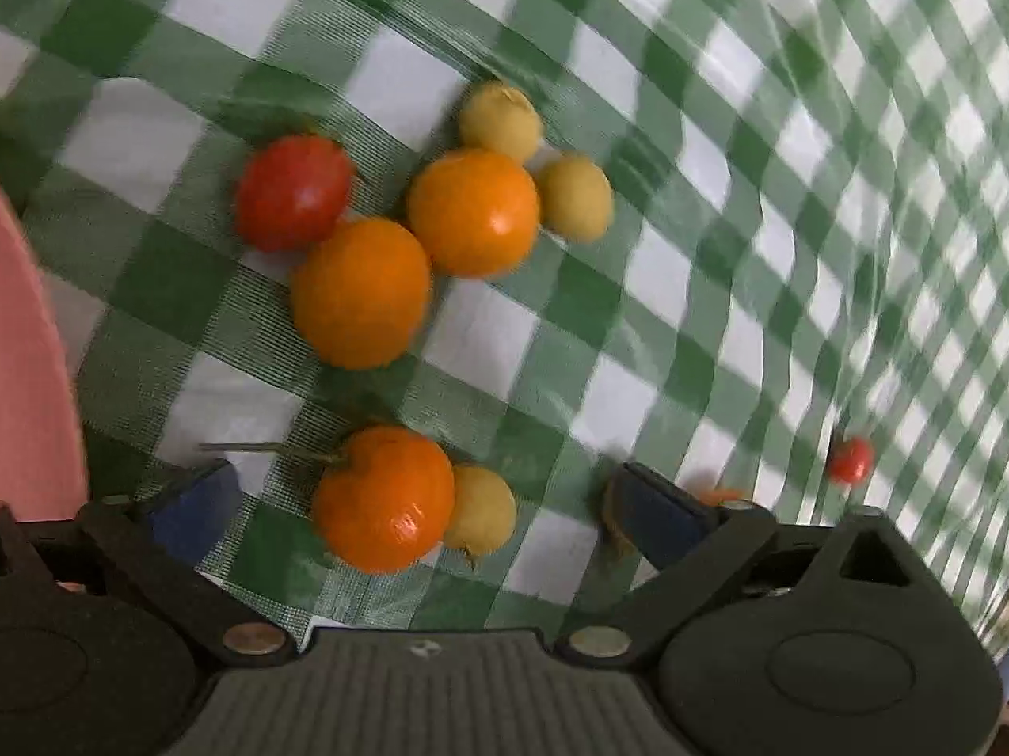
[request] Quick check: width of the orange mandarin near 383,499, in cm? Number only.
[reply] 4.0
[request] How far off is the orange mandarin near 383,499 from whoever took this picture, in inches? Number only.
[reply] 5.6
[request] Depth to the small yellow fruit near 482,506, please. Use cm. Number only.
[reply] 16.7
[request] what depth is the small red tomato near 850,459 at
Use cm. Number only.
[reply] 28.5
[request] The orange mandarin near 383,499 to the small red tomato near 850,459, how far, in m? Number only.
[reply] 0.305
